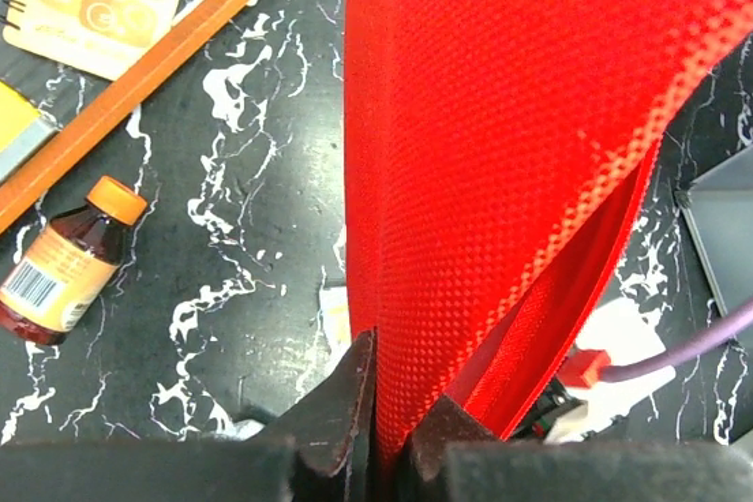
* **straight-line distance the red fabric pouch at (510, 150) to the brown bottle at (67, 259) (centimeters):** 30
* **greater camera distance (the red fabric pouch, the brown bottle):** brown bottle
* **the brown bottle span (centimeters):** 10
